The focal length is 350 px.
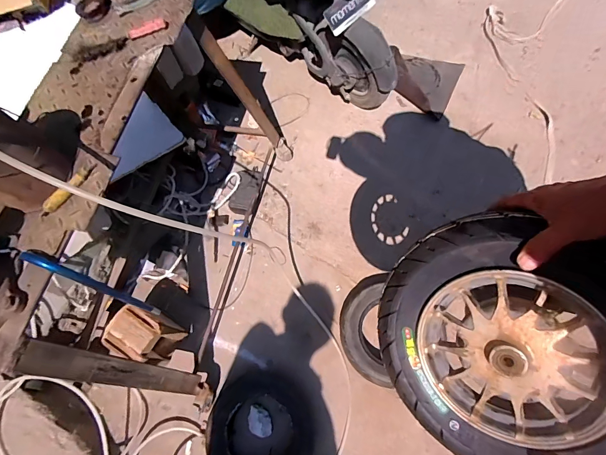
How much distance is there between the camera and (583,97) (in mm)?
1455

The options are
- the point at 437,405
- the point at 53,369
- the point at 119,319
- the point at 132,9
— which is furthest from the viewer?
the point at 119,319

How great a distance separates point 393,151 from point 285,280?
680 millimetres

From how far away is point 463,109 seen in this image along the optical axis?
1481mm

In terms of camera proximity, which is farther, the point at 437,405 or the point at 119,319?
the point at 119,319

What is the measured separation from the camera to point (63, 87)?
79.4 centimetres

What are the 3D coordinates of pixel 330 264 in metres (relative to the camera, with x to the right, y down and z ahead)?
(0.102, 0.136, 1.280)

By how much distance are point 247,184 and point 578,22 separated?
1.687m

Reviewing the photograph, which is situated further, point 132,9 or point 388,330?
point 132,9

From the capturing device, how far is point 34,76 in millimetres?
1367

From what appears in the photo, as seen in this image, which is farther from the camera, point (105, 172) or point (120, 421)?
point (120, 421)

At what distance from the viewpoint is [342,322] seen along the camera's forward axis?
3.782ft

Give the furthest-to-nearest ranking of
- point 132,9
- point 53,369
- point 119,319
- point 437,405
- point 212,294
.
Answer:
point 212,294 → point 119,319 → point 132,9 → point 53,369 → point 437,405

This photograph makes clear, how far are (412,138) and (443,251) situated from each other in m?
1.106

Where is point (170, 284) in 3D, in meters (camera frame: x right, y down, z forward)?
(-0.486, 0.210, 1.286)

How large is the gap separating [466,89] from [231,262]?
1230 mm

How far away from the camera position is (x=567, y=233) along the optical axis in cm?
36.9

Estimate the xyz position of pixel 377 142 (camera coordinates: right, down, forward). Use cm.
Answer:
(30.8, -34.9, 144.3)

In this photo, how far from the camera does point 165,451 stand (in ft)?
3.544

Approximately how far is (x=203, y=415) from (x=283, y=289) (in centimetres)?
47.4

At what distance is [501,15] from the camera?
1645 mm

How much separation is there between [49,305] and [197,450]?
2.217ft

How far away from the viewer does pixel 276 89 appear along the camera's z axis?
1.597 meters
